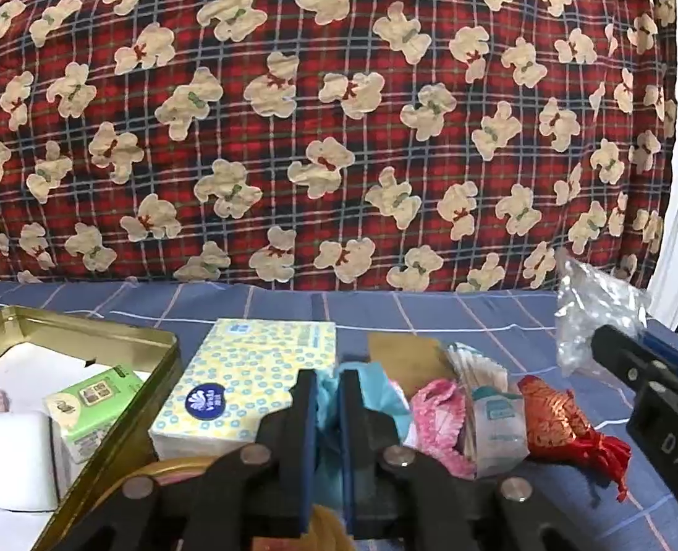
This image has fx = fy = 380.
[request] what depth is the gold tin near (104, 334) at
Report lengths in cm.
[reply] About 25.1 centimetres.
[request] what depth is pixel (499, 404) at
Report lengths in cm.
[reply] About 20.4 centimetres.
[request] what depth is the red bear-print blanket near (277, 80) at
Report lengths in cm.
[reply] About 37.3 centimetres.
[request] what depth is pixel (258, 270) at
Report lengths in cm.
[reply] About 46.9 centimetres.
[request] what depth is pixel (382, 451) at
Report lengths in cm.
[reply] About 7.9 centimetres.
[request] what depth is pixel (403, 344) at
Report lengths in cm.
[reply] About 28.0 centimetres.
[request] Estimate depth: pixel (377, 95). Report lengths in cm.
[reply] About 40.1 centimetres.
